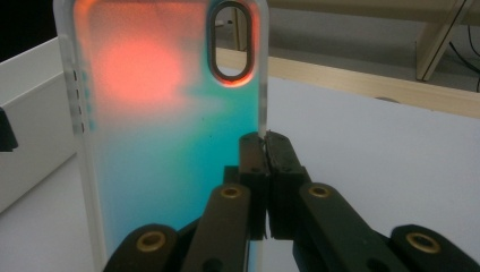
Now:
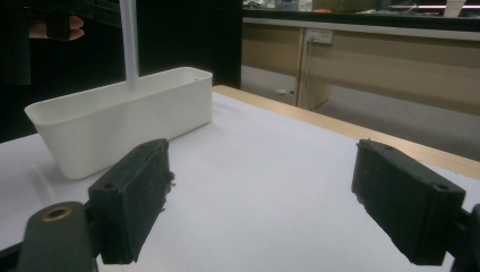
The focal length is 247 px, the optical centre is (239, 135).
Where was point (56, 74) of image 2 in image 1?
out of view
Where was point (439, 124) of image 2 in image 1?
[376, 33]
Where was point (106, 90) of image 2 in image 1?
out of view
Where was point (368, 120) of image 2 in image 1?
[312, 41]
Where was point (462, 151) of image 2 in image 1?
[397, 58]
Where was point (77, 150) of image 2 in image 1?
out of view
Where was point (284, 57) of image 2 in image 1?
out of view
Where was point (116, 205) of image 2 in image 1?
on the gripper
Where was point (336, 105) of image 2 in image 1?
[278, 30]
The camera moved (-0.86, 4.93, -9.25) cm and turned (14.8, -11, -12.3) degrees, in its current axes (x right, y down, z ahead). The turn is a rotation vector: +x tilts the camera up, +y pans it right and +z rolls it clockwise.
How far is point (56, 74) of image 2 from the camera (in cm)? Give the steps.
In image 1: out of view, so can't triangulate
Depth by eye ≈ 82.6 cm
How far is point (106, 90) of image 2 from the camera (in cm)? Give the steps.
In image 1: out of view, so can't triangulate
Depth by eye ≈ 39.6 cm
